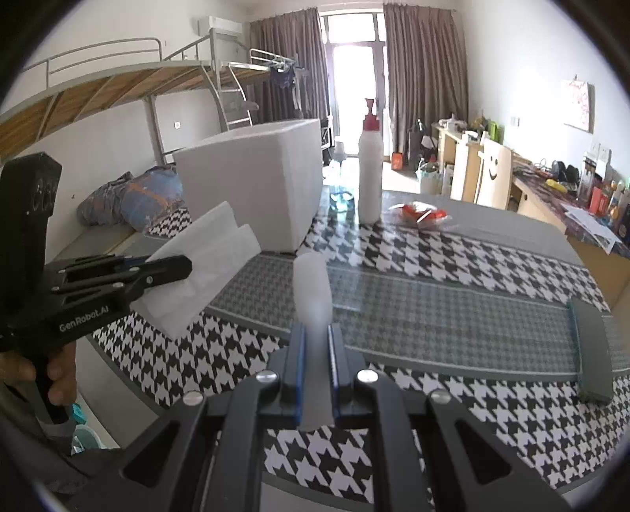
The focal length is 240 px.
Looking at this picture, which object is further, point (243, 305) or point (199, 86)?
point (199, 86)

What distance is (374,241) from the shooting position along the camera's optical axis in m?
0.331

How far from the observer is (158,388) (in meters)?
0.170

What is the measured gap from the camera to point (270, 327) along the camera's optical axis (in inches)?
8.95

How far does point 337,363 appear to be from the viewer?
0.262 ft

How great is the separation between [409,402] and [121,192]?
78.36 inches

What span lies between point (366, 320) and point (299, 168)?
0.657 ft

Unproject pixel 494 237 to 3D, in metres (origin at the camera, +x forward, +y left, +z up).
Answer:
(0.322, -0.303, 0.052)

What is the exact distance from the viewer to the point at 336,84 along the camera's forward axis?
2.929m

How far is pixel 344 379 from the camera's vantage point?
0.232 feet

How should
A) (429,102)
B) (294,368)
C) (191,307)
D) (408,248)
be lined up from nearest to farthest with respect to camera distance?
(294,368) → (191,307) → (408,248) → (429,102)

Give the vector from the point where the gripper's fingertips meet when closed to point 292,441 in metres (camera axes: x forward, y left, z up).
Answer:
(0.011, 0.017, -0.088)

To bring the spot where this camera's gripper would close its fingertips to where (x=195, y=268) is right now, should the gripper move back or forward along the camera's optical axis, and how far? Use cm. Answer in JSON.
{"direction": "forward", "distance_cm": 4.0}

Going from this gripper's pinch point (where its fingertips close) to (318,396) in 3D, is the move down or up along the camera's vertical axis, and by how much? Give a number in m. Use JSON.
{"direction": "down", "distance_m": 0.022}

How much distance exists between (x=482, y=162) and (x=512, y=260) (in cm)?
110.6

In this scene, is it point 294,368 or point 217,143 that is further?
point 217,143

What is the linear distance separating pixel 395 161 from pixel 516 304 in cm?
325.2

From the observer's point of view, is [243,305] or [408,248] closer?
[243,305]

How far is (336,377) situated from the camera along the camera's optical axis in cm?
7.3

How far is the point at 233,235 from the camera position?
7.47 inches

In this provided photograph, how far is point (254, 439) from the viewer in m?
0.046

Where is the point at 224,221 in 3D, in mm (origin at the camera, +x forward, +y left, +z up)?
(181, 72, 37)

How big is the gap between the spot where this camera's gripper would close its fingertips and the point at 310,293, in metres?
0.023

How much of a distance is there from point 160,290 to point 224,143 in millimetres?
183

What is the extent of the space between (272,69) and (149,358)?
10.106 ft

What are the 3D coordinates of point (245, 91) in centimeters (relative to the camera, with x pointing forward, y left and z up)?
(300.0, 112.6, 283.2)

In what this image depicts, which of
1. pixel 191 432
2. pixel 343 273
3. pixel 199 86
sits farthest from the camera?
pixel 199 86
